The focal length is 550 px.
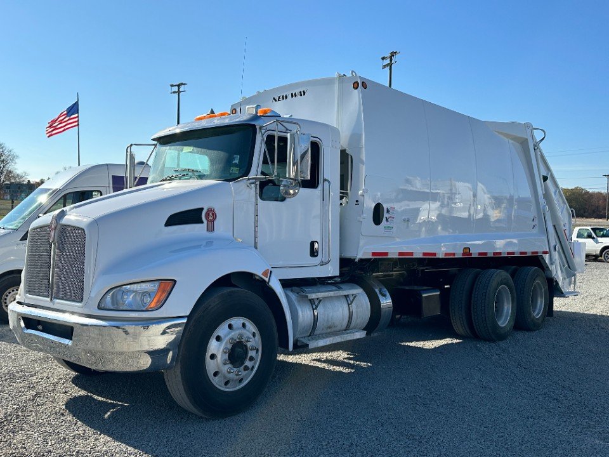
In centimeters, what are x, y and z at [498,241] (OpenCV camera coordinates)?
(317, 21, 891)

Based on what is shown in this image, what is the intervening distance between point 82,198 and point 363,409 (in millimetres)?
7197

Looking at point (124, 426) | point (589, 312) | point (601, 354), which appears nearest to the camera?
point (124, 426)

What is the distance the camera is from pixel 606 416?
16.3ft

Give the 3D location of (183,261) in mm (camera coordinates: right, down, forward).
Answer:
(-1011, 273, 4562)

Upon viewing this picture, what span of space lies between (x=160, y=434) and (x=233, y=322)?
3.59 ft

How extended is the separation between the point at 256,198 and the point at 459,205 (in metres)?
3.92

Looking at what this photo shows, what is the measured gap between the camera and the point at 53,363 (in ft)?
21.2

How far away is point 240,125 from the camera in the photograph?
568 cm

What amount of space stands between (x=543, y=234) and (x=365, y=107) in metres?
5.14

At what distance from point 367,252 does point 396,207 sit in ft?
2.63

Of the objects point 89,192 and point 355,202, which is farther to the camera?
point 89,192

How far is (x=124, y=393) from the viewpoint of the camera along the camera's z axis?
5.44 meters

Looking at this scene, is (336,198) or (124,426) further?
(336,198)

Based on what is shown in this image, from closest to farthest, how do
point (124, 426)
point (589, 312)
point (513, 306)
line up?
point (124, 426) → point (513, 306) → point (589, 312)

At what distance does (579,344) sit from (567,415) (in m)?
3.48

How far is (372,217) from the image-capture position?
6.79m

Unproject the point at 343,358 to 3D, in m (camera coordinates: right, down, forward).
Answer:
(0.50, 1.66, 6.96)

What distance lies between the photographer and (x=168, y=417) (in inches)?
188

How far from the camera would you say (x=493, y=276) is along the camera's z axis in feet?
27.9

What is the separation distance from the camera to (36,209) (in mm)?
9492

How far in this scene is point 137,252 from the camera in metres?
4.60

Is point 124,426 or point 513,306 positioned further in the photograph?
point 513,306
